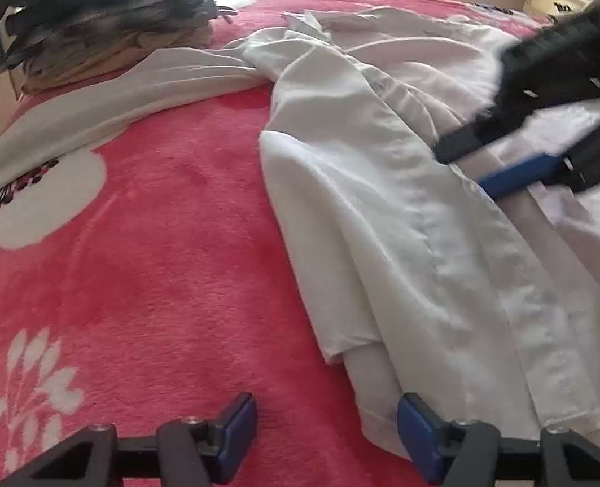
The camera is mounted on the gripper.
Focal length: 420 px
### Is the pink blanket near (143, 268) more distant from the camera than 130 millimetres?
Yep

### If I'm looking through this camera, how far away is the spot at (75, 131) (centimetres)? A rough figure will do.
Approx. 31 centimetres

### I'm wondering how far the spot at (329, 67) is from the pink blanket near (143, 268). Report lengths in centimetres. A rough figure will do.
Approx. 22 centimetres

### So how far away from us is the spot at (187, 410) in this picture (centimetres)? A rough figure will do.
Approx. 15 centimetres

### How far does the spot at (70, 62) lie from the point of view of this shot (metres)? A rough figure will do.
Approx. 0.40 metres

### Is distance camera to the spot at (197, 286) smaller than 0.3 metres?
Yep

